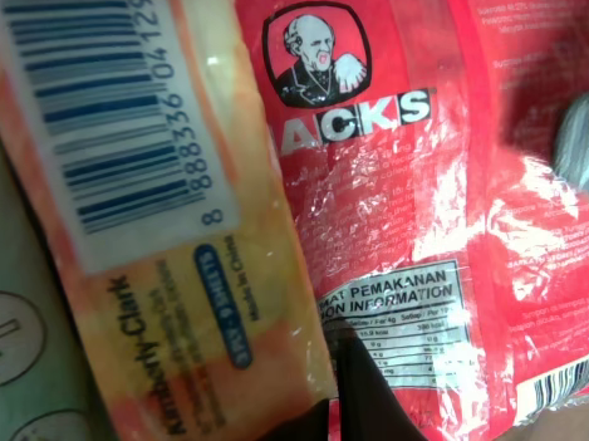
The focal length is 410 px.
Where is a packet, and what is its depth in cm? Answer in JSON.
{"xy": [109, 68], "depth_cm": 4.0}
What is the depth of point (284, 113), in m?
0.086
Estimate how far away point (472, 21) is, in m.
0.095
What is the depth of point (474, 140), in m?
0.101
